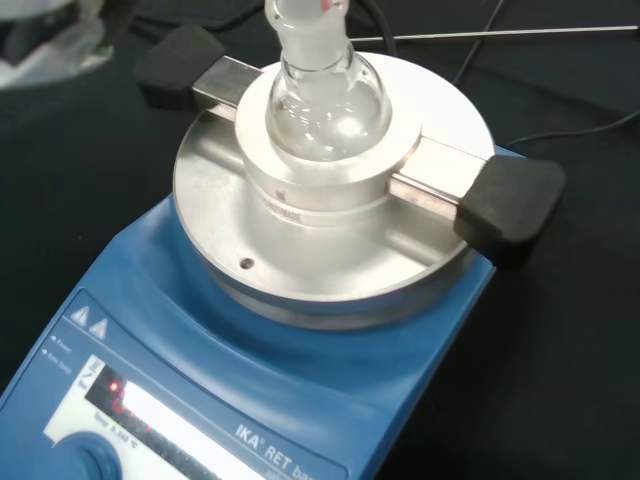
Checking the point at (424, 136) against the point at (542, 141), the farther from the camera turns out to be the point at (542, 141).
